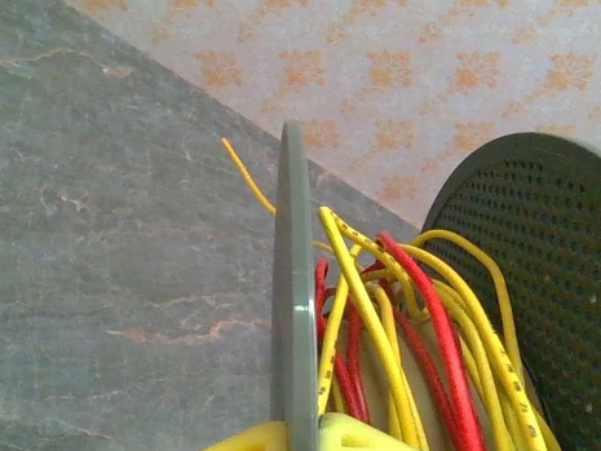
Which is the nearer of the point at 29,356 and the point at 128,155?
the point at 29,356

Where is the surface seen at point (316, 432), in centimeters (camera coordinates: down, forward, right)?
(2.6, 6.1, 0.2)

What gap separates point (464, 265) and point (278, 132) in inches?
19.82

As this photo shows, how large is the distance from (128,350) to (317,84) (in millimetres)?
354

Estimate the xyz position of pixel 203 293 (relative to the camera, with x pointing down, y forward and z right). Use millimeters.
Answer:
(65, 481, -92)

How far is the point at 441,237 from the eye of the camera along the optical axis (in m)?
0.181

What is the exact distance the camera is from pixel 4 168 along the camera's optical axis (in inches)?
16.52

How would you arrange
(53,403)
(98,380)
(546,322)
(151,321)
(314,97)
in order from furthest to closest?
(314,97) → (151,321) → (98,380) → (53,403) → (546,322)

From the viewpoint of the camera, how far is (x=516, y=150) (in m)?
0.139

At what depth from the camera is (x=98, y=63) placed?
52.9 centimetres

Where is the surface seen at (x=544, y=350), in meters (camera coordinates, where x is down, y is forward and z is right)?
(0.031, 0.124, 0.061)

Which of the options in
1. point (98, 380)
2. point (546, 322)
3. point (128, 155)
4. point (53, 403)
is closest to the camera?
point (546, 322)

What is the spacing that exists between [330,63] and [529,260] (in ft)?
1.553

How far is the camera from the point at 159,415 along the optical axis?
1.326 feet

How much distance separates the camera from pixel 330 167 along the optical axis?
68.7 centimetres

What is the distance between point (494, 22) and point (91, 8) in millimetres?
411

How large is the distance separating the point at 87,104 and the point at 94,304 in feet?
0.668

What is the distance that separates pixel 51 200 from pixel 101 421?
7.40 inches

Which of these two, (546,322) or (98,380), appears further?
(98,380)

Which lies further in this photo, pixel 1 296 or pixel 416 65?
pixel 416 65

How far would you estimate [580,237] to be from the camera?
11.2 centimetres

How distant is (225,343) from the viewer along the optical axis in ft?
1.548

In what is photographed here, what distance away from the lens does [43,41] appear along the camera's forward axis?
0.500m
